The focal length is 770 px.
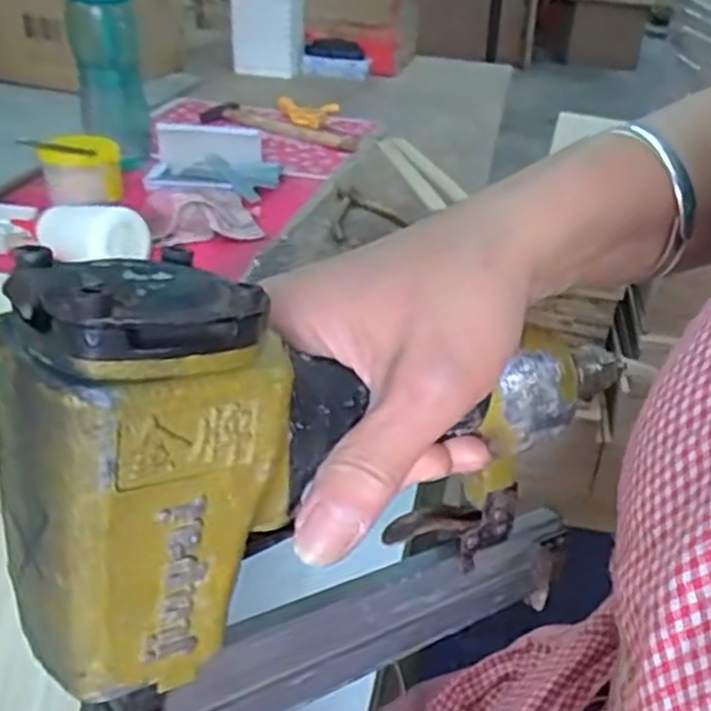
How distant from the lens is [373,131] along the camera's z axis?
1176 mm

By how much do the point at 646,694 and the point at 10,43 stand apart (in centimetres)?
129.2

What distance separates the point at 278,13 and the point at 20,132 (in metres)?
0.56

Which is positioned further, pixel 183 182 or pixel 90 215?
pixel 183 182

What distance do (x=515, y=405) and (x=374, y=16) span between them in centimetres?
138.8

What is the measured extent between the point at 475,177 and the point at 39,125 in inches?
24.14

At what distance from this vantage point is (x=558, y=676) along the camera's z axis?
0.36 m

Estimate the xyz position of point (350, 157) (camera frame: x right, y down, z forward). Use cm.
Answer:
(-0.5, -27.7, 108.9)

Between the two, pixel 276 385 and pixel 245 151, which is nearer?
pixel 276 385

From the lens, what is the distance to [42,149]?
2.788 ft

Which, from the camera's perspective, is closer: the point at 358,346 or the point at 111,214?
the point at 358,346

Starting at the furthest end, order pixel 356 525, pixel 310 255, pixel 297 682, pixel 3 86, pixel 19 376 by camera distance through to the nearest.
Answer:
1. pixel 3 86
2. pixel 310 255
3. pixel 297 682
4. pixel 356 525
5. pixel 19 376

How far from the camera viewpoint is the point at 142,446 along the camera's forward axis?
0.18m

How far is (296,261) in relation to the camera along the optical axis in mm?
803

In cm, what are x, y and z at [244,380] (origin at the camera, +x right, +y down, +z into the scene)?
(-2.6, 0.6, 18.9)

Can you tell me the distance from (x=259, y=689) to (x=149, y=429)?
0.12 metres

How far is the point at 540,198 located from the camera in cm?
24.8

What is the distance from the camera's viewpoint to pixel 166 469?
0.603 ft

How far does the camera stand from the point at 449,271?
8.87 inches

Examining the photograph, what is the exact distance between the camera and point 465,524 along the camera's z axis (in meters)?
0.31

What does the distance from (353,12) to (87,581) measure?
1496 millimetres

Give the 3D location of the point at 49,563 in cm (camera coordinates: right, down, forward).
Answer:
(-6.8, 4.7, 18.6)

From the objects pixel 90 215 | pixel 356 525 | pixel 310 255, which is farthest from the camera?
pixel 310 255
